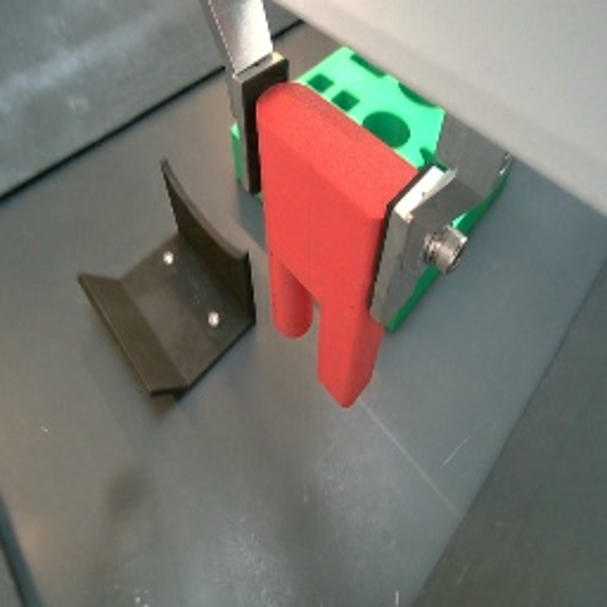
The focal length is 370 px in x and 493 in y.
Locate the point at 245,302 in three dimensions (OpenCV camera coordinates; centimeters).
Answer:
(-4.5, -0.2, 33.1)

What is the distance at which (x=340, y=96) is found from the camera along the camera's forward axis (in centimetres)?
43.4

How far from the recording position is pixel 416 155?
381 millimetres

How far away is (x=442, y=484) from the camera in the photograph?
0.288 meters

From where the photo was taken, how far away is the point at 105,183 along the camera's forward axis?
0.433m

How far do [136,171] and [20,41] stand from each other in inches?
6.46

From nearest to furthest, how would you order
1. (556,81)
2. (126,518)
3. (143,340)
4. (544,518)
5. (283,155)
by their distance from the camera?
(556,81) < (283,155) < (544,518) < (126,518) < (143,340)

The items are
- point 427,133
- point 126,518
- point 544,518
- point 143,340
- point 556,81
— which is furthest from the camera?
point 427,133

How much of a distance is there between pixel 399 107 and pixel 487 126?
0.385 meters

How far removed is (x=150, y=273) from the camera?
1.203 ft

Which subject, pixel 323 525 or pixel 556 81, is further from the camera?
pixel 323 525

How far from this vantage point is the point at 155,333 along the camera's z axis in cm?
33.7

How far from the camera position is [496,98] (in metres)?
0.065

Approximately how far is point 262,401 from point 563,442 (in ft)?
0.751

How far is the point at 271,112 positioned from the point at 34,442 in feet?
0.967

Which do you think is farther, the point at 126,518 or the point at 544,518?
the point at 126,518

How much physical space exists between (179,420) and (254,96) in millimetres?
228

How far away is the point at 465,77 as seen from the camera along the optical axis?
6.8 cm

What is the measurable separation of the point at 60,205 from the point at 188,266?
176 mm

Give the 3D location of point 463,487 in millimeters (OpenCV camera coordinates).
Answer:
(130, 106, 287)

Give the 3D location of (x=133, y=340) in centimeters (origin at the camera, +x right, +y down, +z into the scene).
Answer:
(-13.6, 2.2, 31.0)

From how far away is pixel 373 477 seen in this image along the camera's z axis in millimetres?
290

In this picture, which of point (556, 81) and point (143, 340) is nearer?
point (556, 81)
